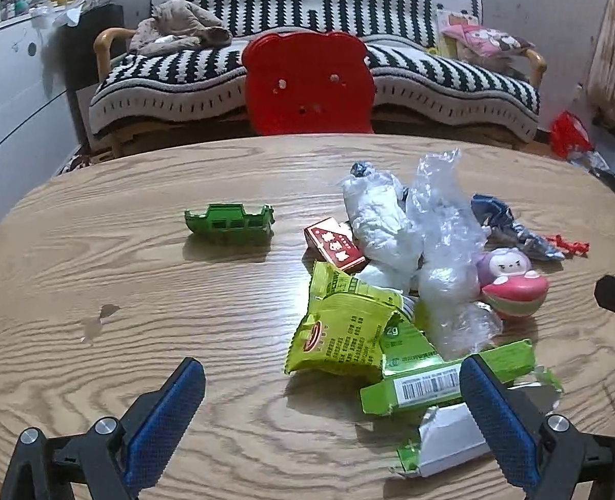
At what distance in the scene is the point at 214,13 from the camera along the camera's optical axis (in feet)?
3.476

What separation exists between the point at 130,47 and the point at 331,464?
1364 mm

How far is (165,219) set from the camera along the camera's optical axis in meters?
0.299

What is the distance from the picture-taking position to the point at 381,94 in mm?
886

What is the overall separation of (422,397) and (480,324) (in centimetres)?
8.4

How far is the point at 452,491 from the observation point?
13.2 cm

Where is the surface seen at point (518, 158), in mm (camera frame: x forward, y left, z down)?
(457, -373, -171)

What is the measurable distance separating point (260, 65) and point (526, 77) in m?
1.141

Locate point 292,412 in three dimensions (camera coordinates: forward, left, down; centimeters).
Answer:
(17.4, 1.0, 9.9)

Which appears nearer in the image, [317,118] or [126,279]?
[126,279]

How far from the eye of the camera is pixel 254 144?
41.5 cm

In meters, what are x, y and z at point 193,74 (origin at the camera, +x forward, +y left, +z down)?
(0.808, 0.354, -0.536)

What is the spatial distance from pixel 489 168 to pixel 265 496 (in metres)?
0.484

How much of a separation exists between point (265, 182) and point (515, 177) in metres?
0.371

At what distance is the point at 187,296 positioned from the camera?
0.235 m

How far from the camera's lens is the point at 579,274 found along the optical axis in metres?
0.261

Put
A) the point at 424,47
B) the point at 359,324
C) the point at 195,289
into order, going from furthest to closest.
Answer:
the point at 424,47 → the point at 195,289 → the point at 359,324

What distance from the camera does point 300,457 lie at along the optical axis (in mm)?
154

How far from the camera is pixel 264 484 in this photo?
141 mm

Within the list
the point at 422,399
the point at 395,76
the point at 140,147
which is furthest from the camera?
the point at 140,147

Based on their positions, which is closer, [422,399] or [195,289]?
[422,399]

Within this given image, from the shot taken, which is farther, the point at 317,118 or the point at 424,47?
the point at 424,47

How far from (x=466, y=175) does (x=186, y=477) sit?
44.6 centimetres
